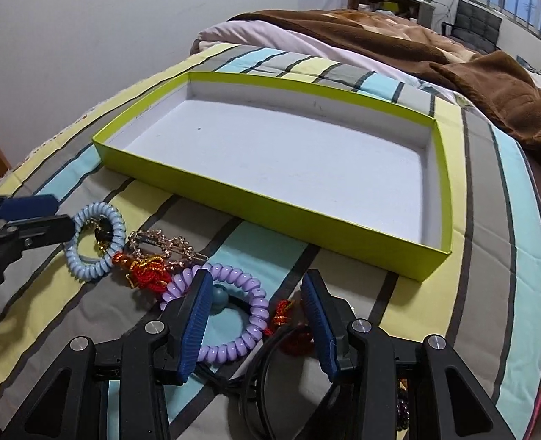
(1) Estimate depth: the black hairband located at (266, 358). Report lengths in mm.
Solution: 103
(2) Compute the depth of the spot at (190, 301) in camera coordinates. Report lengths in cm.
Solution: 9.1
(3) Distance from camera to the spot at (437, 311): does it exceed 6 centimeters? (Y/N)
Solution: Y
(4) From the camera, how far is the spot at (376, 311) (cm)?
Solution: 13.0
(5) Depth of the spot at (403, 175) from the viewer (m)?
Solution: 0.192
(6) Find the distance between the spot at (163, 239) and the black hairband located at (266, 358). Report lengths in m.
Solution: 0.099
